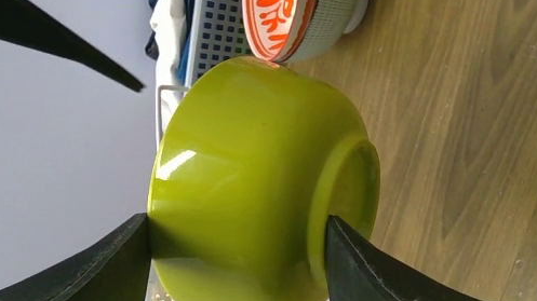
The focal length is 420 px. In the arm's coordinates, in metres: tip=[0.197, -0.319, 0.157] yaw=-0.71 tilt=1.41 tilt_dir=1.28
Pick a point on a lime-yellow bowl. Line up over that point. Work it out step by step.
Lime-yellow bowl: pixel (266, 154)
Where the gripper would land: (522, 236)
Offset right in the image ≈ 0.026 m, after correcting for the viewing angle (in raw pixels, the point is left of the landing spot)
Offset up in the image ≈ 0.019 m
Image right, in the arm's axes = (cos(yaw), sin(yaw)) = (cos(-0.71), sin(-0.71)) = (0.758, -0.652)
Image up, in the arm's axes = (-sin(yaw), cos(yaw)) = (0.652, 0.758)
Move = offset right · image right + offset up · image up = 0.026 · (0.758, -0.652) + 0.019 · (0.652, 0.758) = (0.032, -0.003) m
New position = tip + move = (0.197, -0.319) + (0.032, -0.003) = (0.229, -0.322) m
Distance to move = √(0.032² + (-0.003)²) = 0.032 m
Lined up before the move (within 0.02 m)? 0.032 ≥ 0.02, so no
